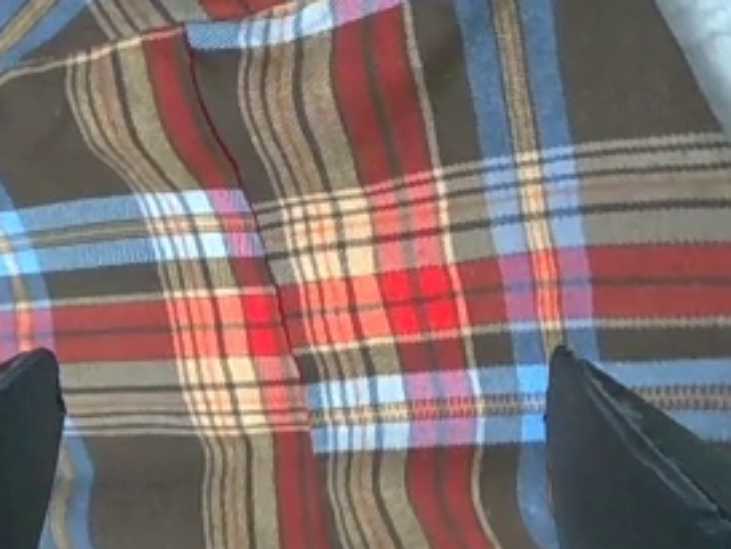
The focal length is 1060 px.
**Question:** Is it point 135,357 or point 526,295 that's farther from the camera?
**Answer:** Point 135,357

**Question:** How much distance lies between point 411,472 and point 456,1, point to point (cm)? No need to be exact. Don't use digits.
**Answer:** Twelve centimetres

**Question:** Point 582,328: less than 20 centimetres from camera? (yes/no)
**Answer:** No

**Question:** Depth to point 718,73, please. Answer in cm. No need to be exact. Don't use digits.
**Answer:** Twenty-three centimetres

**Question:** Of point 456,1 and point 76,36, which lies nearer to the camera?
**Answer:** Point 456,1

